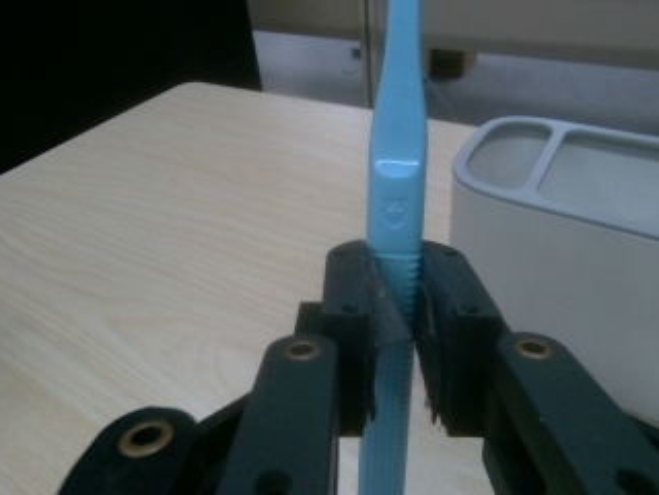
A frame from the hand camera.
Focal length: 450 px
From the camera's point of view, is the holder at (633, 269) or the light blue toothbrush at (398, 155) farther away?
The holder

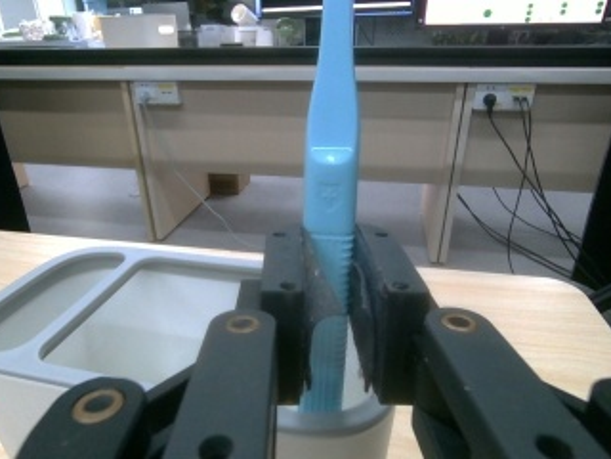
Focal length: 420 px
From the camera's point of view, is the surface at (105, 54) or the surface at (350, 167) farther away?
The surface at (105, 54)

